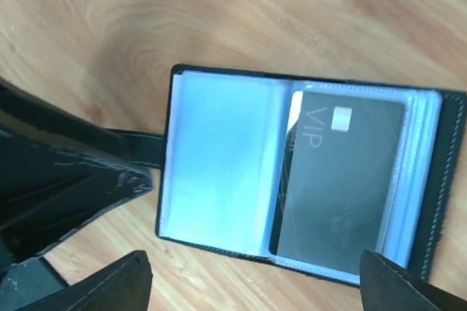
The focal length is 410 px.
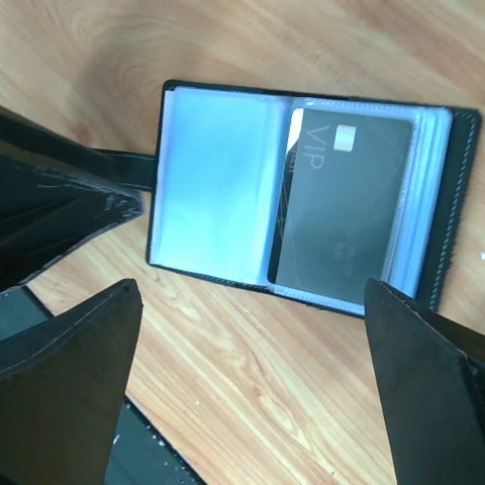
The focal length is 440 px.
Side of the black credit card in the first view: right.
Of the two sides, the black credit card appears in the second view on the right.
